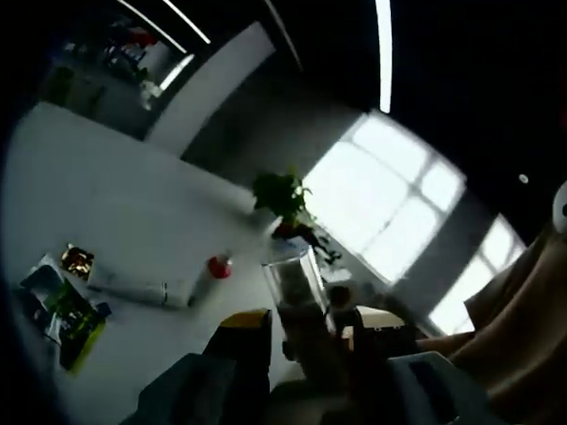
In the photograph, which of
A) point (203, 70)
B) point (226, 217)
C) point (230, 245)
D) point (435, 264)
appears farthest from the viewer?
point (203, 70)

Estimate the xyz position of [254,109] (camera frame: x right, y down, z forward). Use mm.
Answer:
(-487, -1650, 2918)

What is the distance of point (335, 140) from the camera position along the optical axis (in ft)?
8.233

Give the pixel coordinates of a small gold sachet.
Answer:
(76,261)

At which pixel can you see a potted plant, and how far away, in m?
(285, 205), 1.071 m

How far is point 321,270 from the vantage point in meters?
1.224

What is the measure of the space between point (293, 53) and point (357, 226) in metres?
2.732

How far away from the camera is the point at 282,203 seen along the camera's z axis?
1059mm

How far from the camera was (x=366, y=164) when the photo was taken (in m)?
2.333

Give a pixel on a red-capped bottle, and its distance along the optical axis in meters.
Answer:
(218,266), 0.315 meters

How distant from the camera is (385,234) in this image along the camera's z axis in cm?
214.2

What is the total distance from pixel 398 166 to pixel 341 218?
99.3 centimetres

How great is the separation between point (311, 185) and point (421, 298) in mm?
2006

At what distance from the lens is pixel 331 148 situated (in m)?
2.525

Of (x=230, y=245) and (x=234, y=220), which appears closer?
(x=230, y=245)

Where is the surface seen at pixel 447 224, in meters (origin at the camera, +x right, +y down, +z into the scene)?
(1.933, 0.114, 1.819)

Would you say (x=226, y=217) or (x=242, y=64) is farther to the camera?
(x=242, y=64)

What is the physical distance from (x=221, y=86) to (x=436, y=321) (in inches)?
164.57

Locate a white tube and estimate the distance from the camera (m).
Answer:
(142, 291), 0.265 m

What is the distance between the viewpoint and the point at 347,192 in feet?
7.847

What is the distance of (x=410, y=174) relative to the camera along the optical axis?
209.4 centimetres

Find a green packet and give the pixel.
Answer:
(70, 318)
